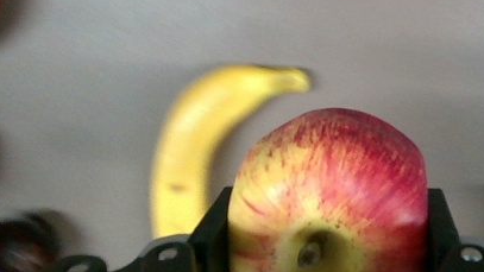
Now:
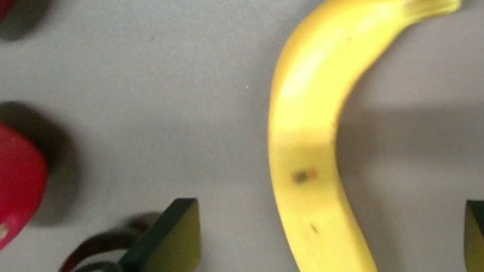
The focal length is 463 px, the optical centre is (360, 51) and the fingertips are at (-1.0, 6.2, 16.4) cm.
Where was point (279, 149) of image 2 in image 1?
[166, 167]
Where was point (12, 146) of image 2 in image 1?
out of view
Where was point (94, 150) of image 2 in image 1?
[12, 154]
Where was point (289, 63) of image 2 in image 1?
[183, 107]
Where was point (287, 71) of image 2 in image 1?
[181, 113]
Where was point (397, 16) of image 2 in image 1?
[265, 88]
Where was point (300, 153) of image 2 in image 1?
[180, 171]
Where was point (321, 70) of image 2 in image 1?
[206, 116]
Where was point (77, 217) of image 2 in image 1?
out of view
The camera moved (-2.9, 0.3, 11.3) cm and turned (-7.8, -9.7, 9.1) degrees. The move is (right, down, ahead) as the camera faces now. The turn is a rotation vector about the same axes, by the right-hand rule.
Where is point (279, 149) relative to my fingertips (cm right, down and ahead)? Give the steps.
In image 1: (166, 167)
Lens distortion: small
With the camera's turn undone = (166, 167) rotated by (7.8, 9.7, -9.1) degrees = (270, 119)
Parallax in y = 119 − 149 = -30 px
Pixels from centre = 119 − 51 = 68 px
Depth = (focal length × move down − pixels from centre × move ahead) / parallax = (463 × 0.3 − 68 × 11.3) / (-30) = (138.9 − 768.4) / (-30) = -629.5 / (-30) = 21.0 cm
Right of the camera = (x − centre x) × depth / focal length = (279 − 360) × 21.0 / 463 = -3.7 cm
Down from the camera = (y − centre y) × depth / focal length = (149 − 51) × 21.0 / 463 = 4.4 cm
From the fingertips = (right, down, depth) − fingertips = (-3.7, 4.4, 21.0) − (-1.0, 6.2, 16.4) = (-2.7, -1.8, 4.6) cm
If I closed now, would that point be between the fingertips? no
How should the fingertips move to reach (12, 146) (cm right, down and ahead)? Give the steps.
In image 1: out of view, so can't triangulate
Depth ≈ 23.5 cm
Right of the camera ≈ -17.9 cm
Down from the camera ≈ 4.9 cm
From the fingertips = (right, down, depth) − fingertips = (-17.9, 4.9, 23.5) − (-1.0, 6.2, 16.4) = (-16.9, -1.3, 7.1) cm
If I closed now, would that point be between the fingertips? no
